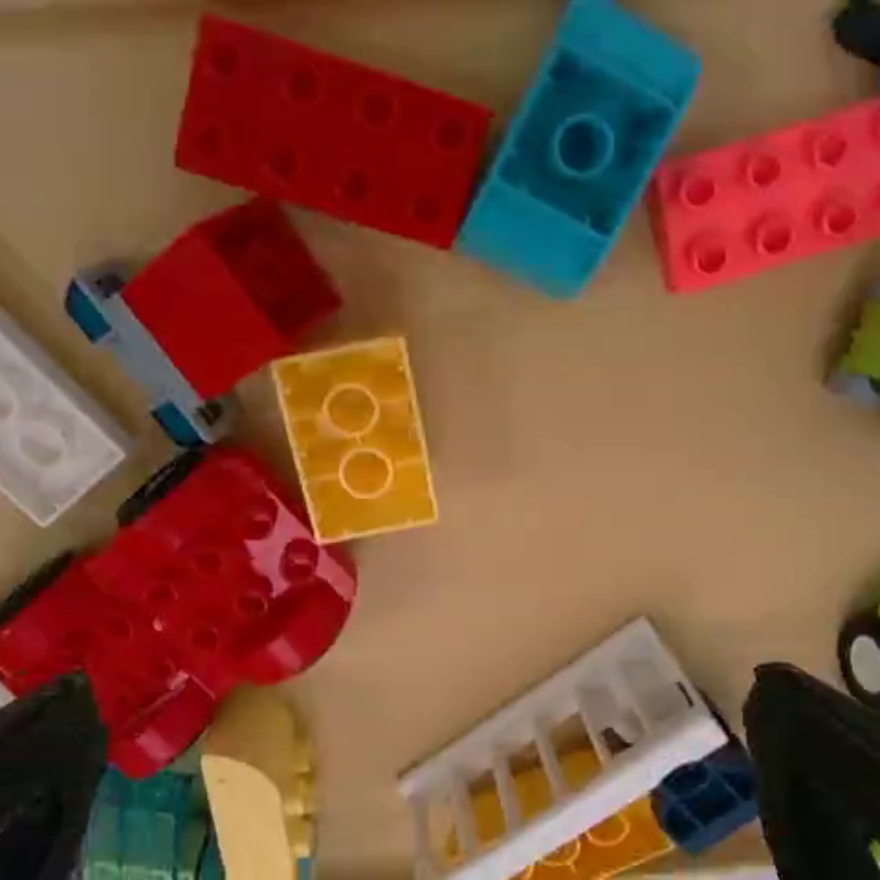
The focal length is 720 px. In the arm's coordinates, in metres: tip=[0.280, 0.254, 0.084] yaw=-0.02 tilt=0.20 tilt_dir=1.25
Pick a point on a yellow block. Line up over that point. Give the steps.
Yellow block: pixel (356, 442)
Spot straight below the gripper: (405, 487)
Error right in the picture ≈ -0.012 m
Error up in the picture ≈ 0.013 m
Picture right, in the arm's axes = (cos(yaw), sin(yaw)) = (cos(-0.02), sin(-0.02)) = (1.000, -0.020)
Picture up, in the arm's axes = (-sin(yaw), cos(yaw)) = (0.020, 1.000)
Move = error right * picture right + error up * picture up = -0.012 * (1.000, -0.020) + 0.013 * (0.020, 1.000) = (-0.012, 0.013) m
Target = tip + move = (0.280, 0.254) + (-0.012, 0.013) = (0.268, 0.267) m
Distance to move = sqrt((-0.012)^2 + 0.013^2) = 0.018 m
Lined up to begin with (within 0.02 m)? 0.018 < 0.02, so yes
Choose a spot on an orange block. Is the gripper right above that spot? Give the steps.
Orange block: pixel (602, 842)
Spot straight below the gripper: (405, 487)
Error right in the picture ≈ 0.058 m
Error up in the picture ≈ -0.116 m
Picture right, in the arm's axes = (cos(yaw), sin(yaw)) = (cos(-0.02), sin(-0.02)) = (1.000, -0.020)
Picture up, in the arm's axes = (-sin(yaw), cos(yaw)) = (0.020, 1.000)
Move = error right * picture right + error up * picture up = 0.058 * (1.000, -0.020) + (-0.116) * (0.020, 1.000) = (0.056, -0.117) m
Target = tip + move = (0.280, 0.254) + (0.056, -0.117) = (0.336, 0.137) m
Distance to move = sqrt(0.056^2 + (-0.117)^2) = 0.130 m
Lined up (within 0.02 m)? 0.130 >= 0.02, so no
